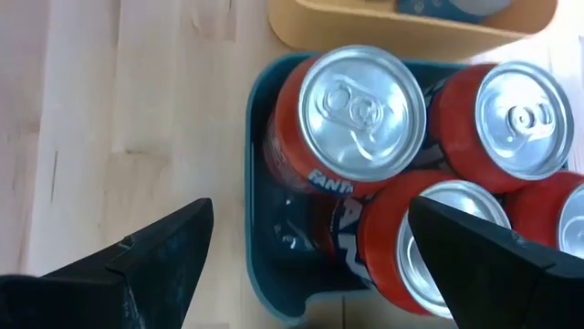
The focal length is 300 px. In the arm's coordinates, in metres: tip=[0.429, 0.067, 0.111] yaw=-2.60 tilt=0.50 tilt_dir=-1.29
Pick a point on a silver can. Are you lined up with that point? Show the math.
Silver can: pixel (461, 195)
Where the gripper would land: (283, 206)
Error right in the image ≈ 0.062 m
Error up in the image ≈ 0.007 m
Image right, in the arm's axes = (cos(yaw), sin(yaw)) = (cos(-2.60), sin(-2.60)) = (-0.857, -0.516)
Image up, in the arm's axes = (-sin(yaw), cos(yaw)) = (0.516, -0.857)
Move = error right × image right + error up × image up = 0.062 × (-0.857, -0.516) + 0.007 × (0.516, -0.857) = (-0.050, -0.038) m
Goal = tip + move = (0.429, 0.067) + (-0.050, -0.038) = (0.379, 0.029) m
Distance to move = √((-0.050)² + (-0.038)²) = 0.063 m
Lined up (within 0.02 m)? 0.063 ≥ 0.02, so no
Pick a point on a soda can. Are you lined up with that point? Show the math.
Soda can: pixel (343, 140)
Where the gripper would land: (283, 206)
Error right in the image ≈ 0.010 m
Error up in the image ≈ 0.028 m
Image right, in the arm's axes = (cos(yaw), sin(yaw)) = (cos(-2.60), sin(-2.60)) = (-0.857, -0.516)
Image up, in the arm's axes = (-sin(yaw), cos(yaw)) = (0.516, -0.857)
Move = error right × image right + error up × image up = 0.010 × (-0.857, -0.516) + 0.028 × (0.516, -0.857) = (0.006, -0.029) m
Goal = tip + move = (0.429, 0.067) + (0.006, -0.029) = (0.435, 0.038) m
Distance to move = √(0.006² + (-0.029)²) = 0.030 m
Lined up (within 0.02 m)? 0.030 ≥ 0.02, so no
